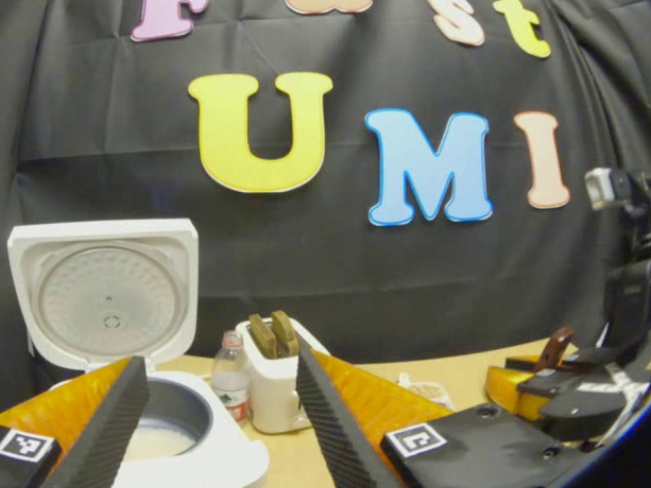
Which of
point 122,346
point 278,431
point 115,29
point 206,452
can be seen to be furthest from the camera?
point 115,29

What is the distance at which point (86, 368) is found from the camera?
40.2 centimetres

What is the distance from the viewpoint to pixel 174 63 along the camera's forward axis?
0.71 meters

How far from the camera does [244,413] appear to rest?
550 mm

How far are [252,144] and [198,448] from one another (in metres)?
0.73

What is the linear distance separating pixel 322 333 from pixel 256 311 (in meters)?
0.19

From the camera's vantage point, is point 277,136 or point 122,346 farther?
point 277,136

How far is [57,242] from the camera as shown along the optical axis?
308 millimetres

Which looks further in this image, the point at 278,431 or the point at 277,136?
the point at 277,136

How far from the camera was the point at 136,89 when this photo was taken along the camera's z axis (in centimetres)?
69.9

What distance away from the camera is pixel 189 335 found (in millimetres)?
485

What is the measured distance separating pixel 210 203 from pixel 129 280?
427mm

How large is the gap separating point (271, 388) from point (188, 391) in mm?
136

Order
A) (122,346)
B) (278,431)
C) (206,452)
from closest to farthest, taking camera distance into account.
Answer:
(206,452) < (122,346) < (278,431)

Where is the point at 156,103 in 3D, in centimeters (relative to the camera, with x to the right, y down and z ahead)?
(-41.6, -41.2, 71.7)

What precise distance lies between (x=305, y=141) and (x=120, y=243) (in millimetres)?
555

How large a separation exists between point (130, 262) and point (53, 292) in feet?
0.39

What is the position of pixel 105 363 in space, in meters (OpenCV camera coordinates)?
(-0.323, 0.231, 0.423)

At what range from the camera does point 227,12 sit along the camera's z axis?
2.335ft

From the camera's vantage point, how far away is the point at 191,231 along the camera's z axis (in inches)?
16.67

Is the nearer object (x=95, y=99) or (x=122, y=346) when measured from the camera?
(x=122, y=346)

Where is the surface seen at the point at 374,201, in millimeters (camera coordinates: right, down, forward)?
(127, -118, 851)

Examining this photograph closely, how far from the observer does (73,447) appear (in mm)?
60
